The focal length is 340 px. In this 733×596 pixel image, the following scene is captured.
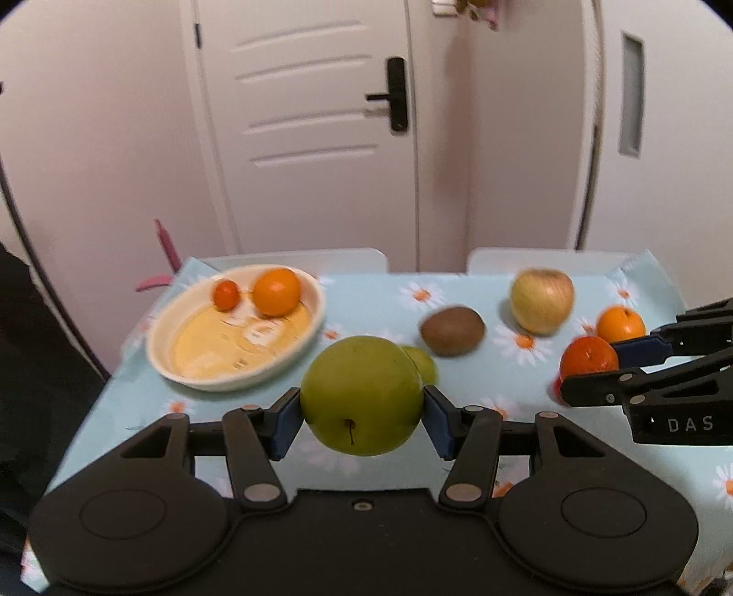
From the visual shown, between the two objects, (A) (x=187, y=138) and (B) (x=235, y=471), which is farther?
(A) (x=187, y=138)

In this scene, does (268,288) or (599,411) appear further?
(268,288)

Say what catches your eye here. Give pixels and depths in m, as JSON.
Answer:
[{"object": "white door", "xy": [311, 129], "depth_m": 1.072}, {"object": "counter", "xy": [137, 399], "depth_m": 0.285}, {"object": "green apple", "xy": [362, 394], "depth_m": 0.124}, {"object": "cream dish", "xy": [293, 353], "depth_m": 0.287}]

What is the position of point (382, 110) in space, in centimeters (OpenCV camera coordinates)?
(6.8, -70.3, 101.4)

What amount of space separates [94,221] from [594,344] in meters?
0.980

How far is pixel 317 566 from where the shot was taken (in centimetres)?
4.1

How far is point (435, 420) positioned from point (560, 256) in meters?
0.371

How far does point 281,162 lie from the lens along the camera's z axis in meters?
1.151

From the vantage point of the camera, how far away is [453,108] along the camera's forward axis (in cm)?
98.1

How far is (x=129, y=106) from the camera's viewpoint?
0.676 m

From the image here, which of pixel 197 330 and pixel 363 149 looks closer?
pixel 197 330

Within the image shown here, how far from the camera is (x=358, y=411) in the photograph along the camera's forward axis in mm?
124

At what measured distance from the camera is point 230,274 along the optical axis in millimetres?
409

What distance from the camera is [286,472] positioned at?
228 mm

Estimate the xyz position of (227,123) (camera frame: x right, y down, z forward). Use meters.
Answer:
(-0.508, -0.723, 1.055)

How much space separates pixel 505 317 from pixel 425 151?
3.100 ft

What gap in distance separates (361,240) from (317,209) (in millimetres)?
212

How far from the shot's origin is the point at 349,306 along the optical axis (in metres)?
0.384
